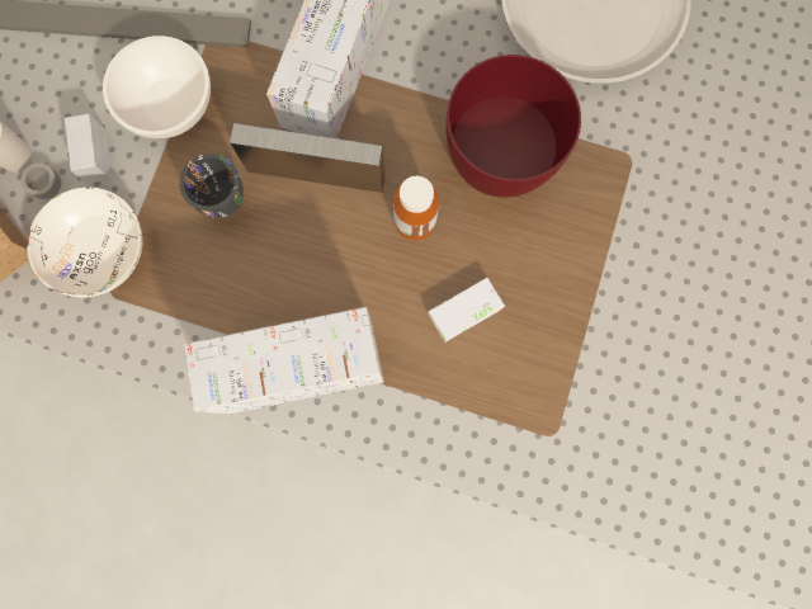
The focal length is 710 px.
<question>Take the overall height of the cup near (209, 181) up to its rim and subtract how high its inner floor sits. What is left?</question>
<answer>4.4 centimetres</answer>
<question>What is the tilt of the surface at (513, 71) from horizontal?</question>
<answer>86°</answer>
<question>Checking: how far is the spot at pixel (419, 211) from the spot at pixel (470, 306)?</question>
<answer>10.7 centimetres</answer>
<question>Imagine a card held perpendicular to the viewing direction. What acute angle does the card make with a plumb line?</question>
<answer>80°</answer>
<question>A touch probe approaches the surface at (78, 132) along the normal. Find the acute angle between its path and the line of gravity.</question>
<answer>0°</answer>
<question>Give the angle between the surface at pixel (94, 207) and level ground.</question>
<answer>44°</answer>
